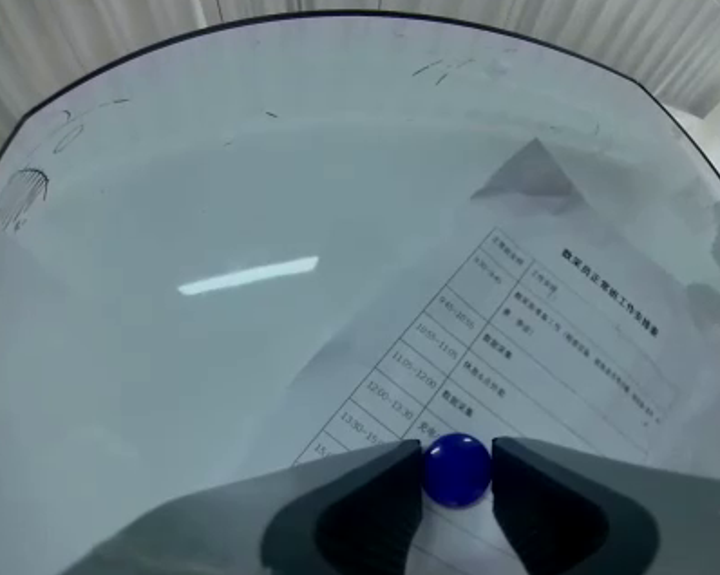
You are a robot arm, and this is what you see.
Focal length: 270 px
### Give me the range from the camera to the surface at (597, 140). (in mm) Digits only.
185

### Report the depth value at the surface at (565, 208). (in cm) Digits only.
14.9

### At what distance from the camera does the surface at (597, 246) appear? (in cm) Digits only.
13.9

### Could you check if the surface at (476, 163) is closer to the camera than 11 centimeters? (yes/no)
no

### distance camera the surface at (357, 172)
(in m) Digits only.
0.150

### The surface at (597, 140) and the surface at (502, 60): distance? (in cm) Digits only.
13.9

